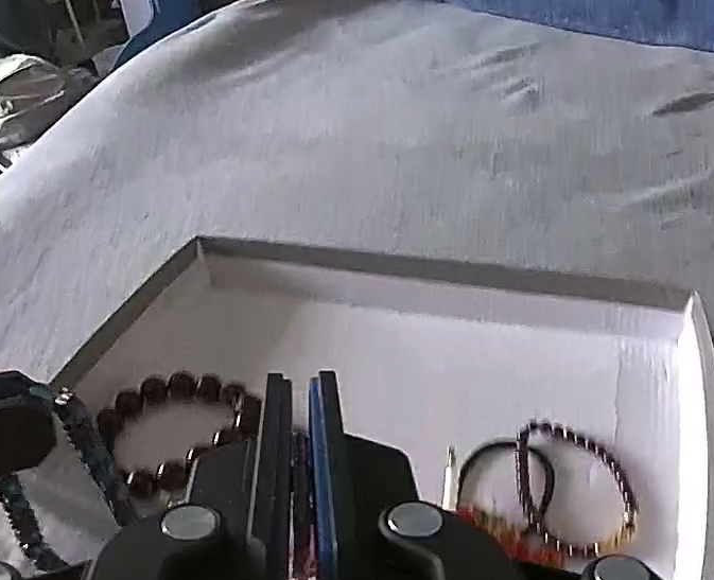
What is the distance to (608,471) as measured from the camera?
0.872 ft

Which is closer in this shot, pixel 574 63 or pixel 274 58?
pixel 574 63

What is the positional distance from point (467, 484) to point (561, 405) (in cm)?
6.4

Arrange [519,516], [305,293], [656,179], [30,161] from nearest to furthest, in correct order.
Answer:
[519,516]
[305,293]
[656,179]
[30,161]

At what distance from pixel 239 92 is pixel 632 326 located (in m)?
0.511

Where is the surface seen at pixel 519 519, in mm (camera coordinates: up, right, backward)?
(-95, 68, -254)

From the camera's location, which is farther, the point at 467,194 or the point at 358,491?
the point at 467,194

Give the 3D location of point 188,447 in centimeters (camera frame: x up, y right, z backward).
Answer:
(-7.8, -8.0, -30.4)

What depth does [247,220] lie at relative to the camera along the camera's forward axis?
474 millimetres

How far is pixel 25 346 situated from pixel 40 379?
3.8 centimetres

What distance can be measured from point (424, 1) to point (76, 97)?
109.7cm

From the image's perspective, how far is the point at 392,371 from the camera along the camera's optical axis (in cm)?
33.4

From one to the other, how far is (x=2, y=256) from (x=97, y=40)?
1.861 m

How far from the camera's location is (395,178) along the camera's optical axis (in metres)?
0.504

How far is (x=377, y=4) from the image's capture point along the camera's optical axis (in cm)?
94.8

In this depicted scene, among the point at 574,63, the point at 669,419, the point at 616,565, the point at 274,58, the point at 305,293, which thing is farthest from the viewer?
the point at 274,58

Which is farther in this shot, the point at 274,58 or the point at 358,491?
the point at 274,58

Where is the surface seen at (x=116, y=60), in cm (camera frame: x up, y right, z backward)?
(72.6, -76.0, -188.5)

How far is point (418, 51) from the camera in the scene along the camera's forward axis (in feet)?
2.474

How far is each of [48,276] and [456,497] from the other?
32.4 centimetres

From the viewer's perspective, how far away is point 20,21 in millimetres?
1790

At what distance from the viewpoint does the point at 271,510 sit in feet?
0.277

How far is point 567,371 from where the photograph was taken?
0.317 meters
